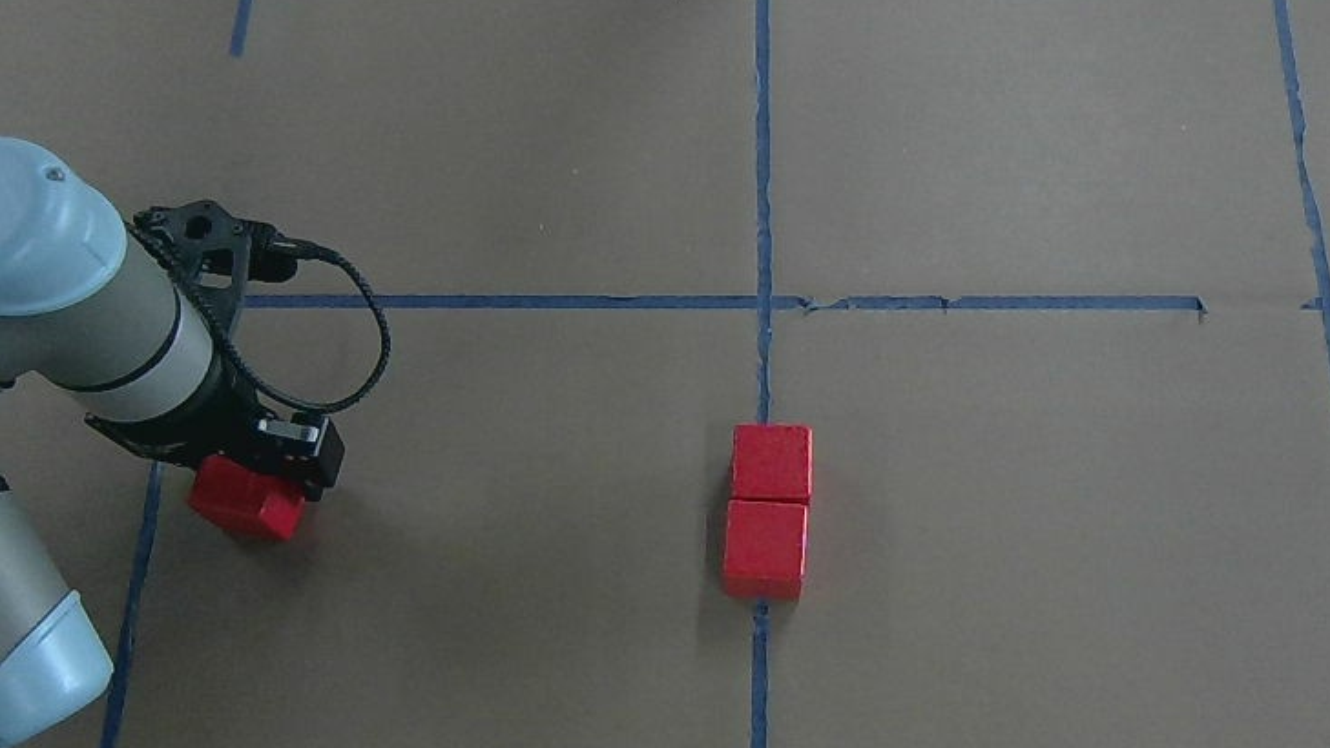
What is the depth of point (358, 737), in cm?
78.9
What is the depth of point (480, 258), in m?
0.907
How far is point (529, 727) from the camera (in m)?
0.793
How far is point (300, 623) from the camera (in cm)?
81.7
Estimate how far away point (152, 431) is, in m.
0.666
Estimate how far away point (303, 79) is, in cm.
96.0
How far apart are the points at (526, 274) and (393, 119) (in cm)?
16.9
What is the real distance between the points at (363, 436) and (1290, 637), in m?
0.623
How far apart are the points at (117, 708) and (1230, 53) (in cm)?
90.6
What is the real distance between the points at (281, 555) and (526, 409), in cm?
18.3
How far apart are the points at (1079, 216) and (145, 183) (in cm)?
68.1
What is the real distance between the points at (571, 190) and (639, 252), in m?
0.073
